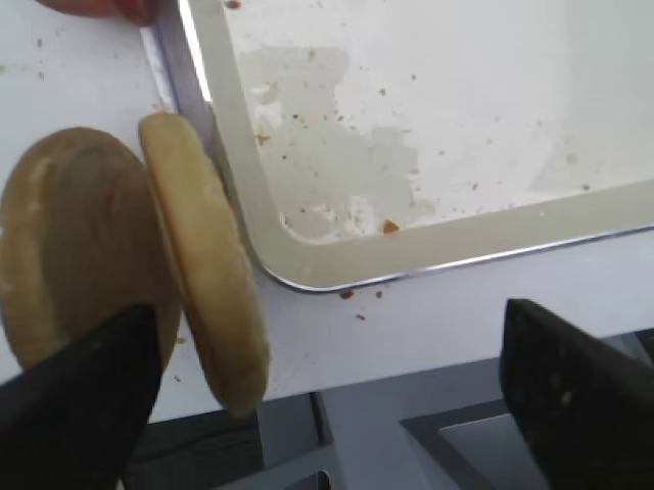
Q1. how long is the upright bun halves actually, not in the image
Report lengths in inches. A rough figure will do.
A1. Measured end to end, the upright bun halves is approximately 3 inches.

